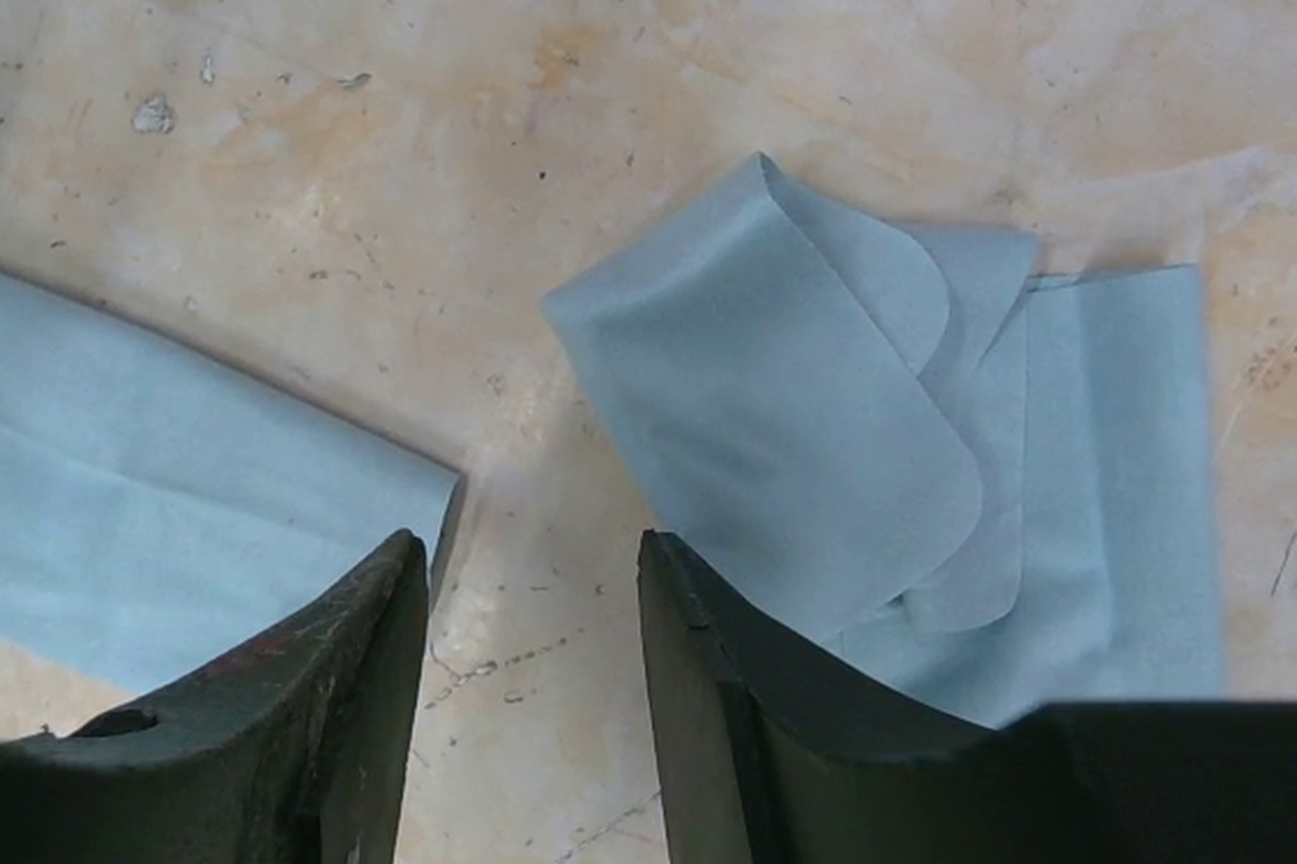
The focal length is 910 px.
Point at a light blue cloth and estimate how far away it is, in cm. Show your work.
Location: (936, 452)
Opposite edges: (573, 363), (1211, 527)
Apparent span = sqrt((1211 - 573)**2 + (527 - 363)**2) = 659 px
Physical span ~ 10.8 cm
Distance from the camera = focal length * physical span / apparent span = 910 * 10.8 / 659 = 14.9 cm
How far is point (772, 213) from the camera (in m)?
0.134
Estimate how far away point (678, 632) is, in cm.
10.6
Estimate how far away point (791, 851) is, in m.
0.062
